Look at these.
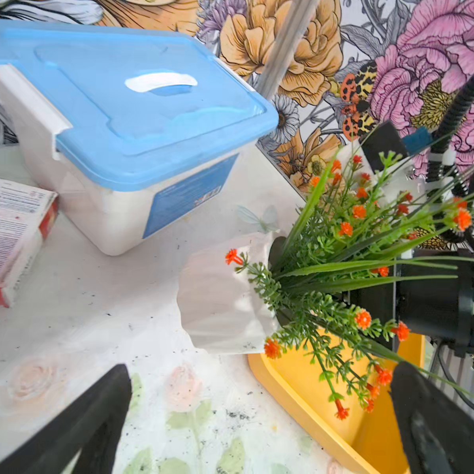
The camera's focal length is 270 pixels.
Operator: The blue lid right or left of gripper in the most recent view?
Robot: left
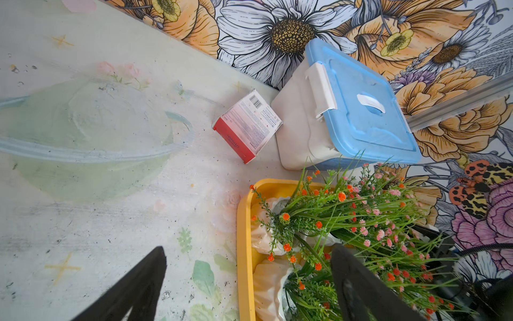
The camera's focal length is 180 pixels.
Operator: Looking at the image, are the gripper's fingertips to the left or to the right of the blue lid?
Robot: left
